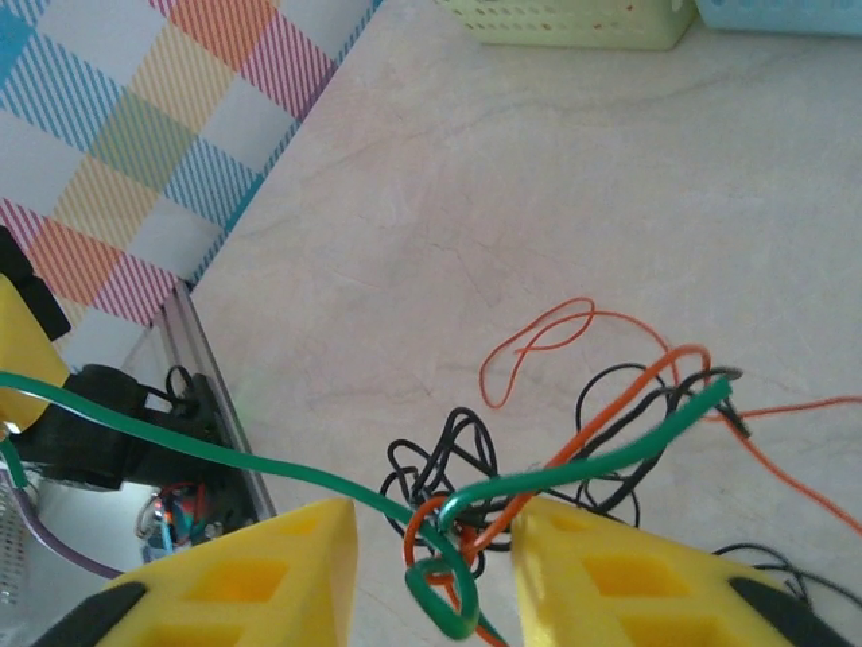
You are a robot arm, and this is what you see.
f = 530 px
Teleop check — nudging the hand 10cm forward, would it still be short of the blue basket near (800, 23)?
yes
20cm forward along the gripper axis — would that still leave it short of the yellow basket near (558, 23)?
yes
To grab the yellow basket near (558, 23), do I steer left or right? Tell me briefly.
Right, as far as I can tell.
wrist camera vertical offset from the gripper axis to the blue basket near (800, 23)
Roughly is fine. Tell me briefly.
Around 9cm up, I think.
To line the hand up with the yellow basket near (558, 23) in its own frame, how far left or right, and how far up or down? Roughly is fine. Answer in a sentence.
Go 8cm right and 10cm up.
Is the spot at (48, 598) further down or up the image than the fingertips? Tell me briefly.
In the image, the spot at (48, 598) appears further down.
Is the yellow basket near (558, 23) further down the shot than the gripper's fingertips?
No.
